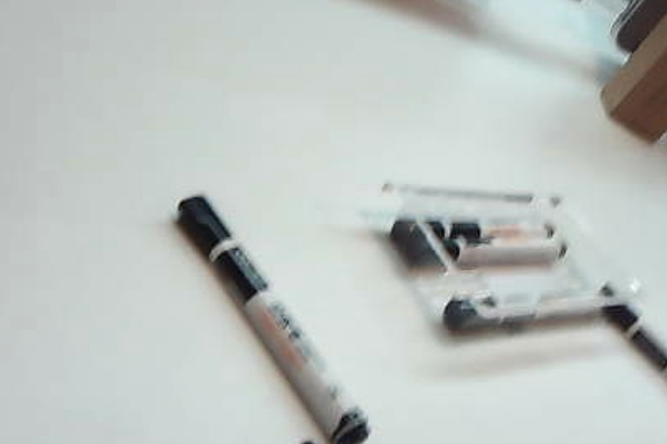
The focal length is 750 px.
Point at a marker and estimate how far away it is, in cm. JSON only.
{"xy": [339, 418], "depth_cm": 31.3}
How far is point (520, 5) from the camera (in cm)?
103.6
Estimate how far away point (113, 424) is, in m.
0.273
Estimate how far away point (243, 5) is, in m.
0.590
